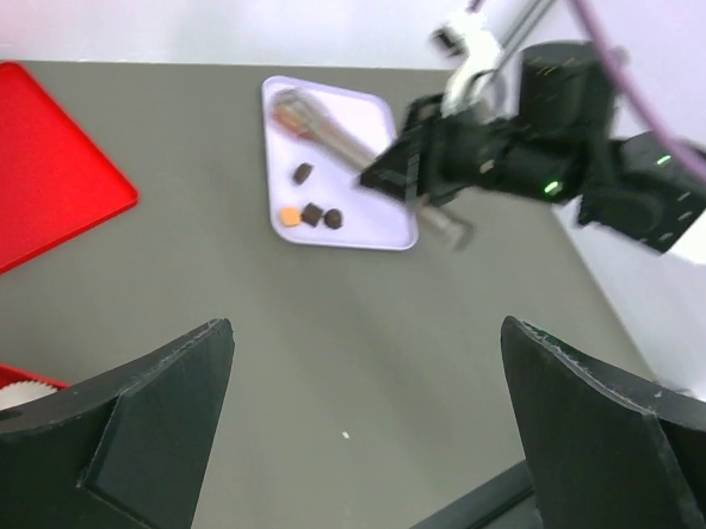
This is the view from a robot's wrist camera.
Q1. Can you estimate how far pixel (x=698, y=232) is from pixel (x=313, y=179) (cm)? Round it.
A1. 49 cm

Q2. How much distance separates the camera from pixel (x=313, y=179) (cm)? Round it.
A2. 69 cm

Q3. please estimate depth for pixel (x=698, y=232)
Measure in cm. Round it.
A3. 31 cm

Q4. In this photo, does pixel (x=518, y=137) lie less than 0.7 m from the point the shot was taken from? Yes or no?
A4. yes

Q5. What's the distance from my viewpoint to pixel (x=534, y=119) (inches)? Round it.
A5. 13 in

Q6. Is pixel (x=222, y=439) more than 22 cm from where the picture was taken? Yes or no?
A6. yes

